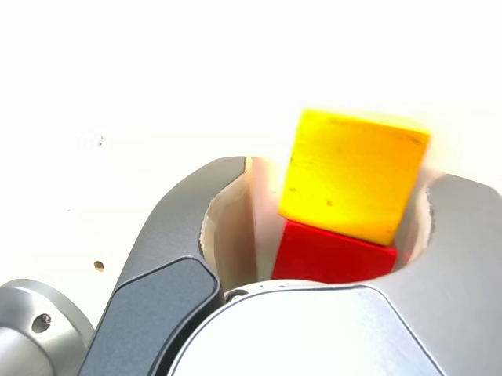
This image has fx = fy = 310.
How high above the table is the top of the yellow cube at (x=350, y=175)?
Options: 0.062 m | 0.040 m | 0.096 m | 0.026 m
0.040 m
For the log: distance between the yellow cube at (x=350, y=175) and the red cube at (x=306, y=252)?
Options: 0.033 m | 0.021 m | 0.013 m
0.033 m
